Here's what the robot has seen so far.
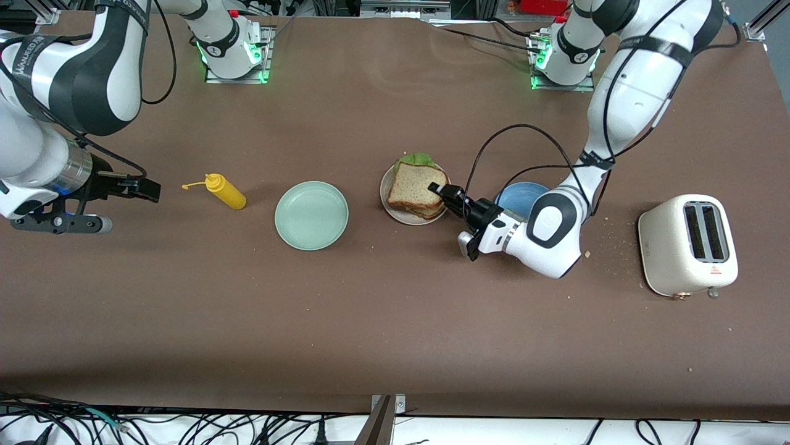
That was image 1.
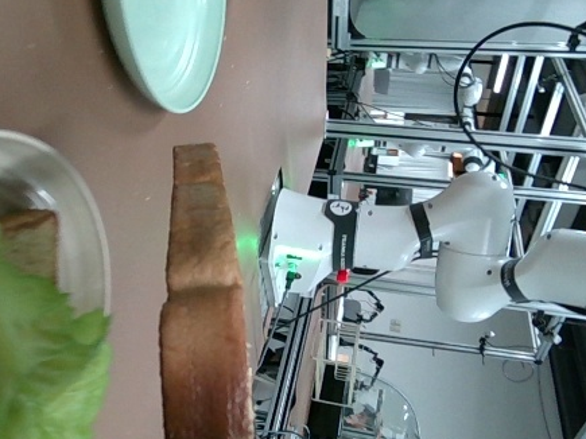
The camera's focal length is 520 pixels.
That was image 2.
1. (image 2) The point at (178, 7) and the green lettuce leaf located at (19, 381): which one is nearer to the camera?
green lettuce leaf located at (19, 381)
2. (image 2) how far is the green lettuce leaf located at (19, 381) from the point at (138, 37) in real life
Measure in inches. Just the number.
9.9
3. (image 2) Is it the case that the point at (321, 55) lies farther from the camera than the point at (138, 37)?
yep
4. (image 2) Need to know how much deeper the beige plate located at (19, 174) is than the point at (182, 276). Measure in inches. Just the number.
4.8
